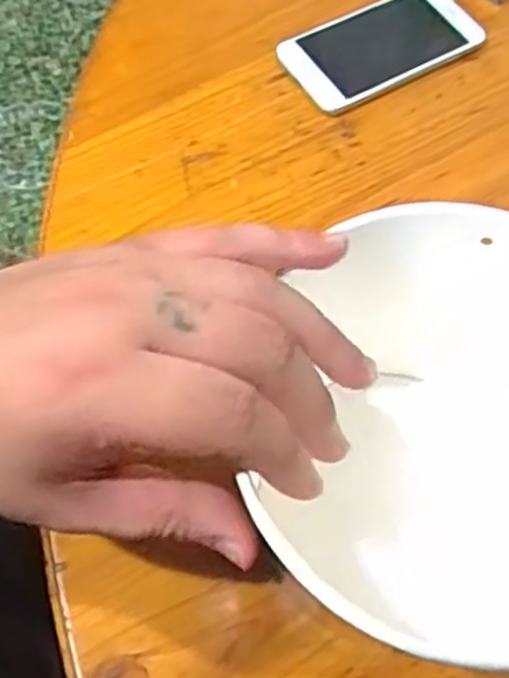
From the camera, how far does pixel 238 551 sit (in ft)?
0.845

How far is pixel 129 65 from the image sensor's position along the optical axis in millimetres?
489

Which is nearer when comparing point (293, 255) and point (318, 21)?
point (293, 255)

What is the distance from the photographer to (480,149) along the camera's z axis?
482 millimetres

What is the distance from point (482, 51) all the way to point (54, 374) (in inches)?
16.27

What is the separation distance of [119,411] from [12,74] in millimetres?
1389

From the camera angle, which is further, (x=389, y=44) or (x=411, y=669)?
(x=389, y=44)

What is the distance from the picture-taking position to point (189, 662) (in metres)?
0.348

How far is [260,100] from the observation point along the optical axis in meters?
0.484

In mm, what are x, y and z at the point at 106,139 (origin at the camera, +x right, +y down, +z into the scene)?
(-88, -119, 463)

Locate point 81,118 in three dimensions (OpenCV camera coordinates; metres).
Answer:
(-0.105, -0.134, 0.473)

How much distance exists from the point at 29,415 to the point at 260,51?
354 millimetres

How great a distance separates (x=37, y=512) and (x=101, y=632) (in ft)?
0.410

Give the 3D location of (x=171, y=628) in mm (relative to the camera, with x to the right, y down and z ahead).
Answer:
(-37, 128, 353)

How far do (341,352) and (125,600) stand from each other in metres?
0.170

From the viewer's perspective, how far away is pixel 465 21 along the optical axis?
0.517 meters

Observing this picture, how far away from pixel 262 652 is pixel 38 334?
198 mm

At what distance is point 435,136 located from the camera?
48.5 cm

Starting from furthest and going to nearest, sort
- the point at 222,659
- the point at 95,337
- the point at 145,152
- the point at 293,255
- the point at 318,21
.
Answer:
the point at 318,21
the point at 145,152
the point at 222,659
the point at 293,255
the point at 95,337

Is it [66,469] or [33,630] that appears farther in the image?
[33,630]

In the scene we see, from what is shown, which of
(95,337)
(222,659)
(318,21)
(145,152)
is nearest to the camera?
(95,337)

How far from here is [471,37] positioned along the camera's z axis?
0.511m

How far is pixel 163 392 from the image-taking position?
0.723ft
